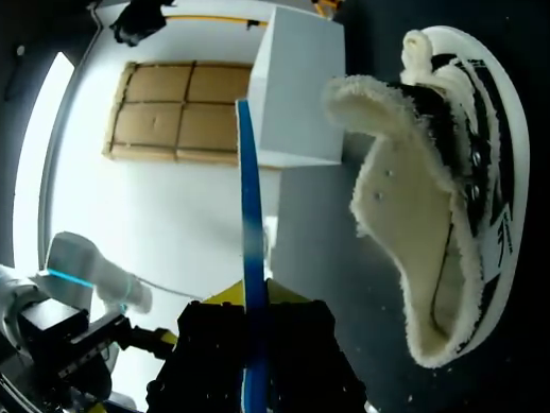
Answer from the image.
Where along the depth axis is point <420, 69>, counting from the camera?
Approximately 0.100 meters
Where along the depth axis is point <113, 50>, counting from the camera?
Approximately 1.316 meters
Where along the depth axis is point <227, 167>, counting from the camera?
Approximately 1.526 meters
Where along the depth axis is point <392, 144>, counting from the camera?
Approximately 0.129 meters
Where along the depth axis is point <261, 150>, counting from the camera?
Approximately 0.332 meters
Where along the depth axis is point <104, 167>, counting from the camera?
Approximately 1.328 meters
